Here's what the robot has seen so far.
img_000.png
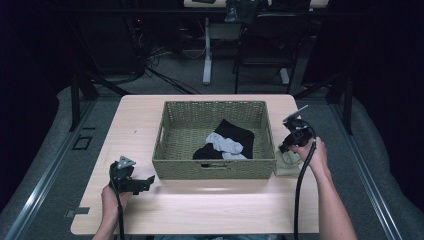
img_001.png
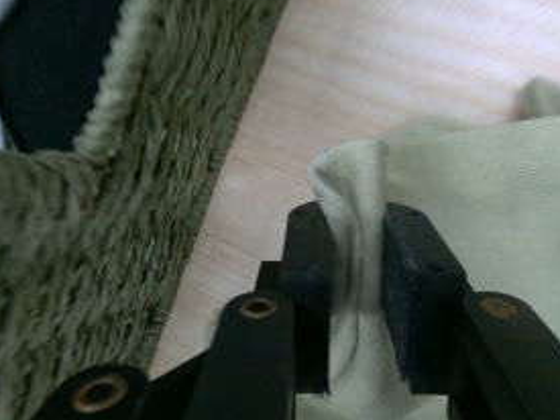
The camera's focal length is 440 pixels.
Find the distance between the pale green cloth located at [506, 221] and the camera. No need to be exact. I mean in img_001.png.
11 centimeters
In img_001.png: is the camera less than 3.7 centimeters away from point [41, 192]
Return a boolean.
false
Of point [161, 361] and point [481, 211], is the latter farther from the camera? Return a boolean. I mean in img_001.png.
false
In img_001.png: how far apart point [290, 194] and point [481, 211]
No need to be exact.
6 centimeters
